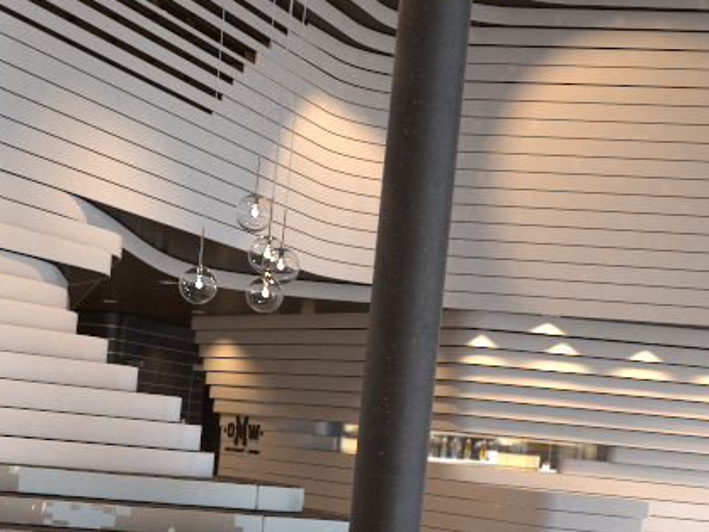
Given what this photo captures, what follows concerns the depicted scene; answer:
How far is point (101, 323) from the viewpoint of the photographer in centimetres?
2047

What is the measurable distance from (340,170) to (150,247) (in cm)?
255

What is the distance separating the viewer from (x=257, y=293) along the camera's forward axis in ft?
22.0

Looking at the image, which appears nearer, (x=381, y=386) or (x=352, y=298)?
(x=381, y=386)

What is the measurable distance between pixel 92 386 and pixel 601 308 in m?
7.07

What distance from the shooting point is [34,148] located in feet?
34.9

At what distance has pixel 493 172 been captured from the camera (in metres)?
15.9

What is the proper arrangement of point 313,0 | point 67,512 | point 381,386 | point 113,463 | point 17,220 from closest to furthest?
point 381,386 → point 67,512 → point 113,463 → point 17,220 → point 313,0

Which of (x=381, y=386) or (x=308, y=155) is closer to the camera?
(x=381, y=386)

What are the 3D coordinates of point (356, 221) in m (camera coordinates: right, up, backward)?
(0.01, 0.44, -15.76)

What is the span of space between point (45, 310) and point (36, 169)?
111cm

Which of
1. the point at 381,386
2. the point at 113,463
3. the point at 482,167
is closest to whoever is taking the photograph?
the point at 381,386

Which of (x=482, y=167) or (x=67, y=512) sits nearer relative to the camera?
(x=67, y=512)

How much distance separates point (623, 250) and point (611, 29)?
2.22m

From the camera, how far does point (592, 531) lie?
50.5 feet

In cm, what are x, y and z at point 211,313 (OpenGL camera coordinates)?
(-184, -61, -1937)

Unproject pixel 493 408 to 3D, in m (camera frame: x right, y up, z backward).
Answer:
(1.49, -1.54, -16.31)

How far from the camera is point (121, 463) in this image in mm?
9551

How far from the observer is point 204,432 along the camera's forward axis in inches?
788

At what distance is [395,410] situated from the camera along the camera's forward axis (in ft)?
25.4

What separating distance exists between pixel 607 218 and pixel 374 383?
27.2 feet

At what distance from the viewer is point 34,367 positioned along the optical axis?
378 inches

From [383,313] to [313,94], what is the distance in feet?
24.7
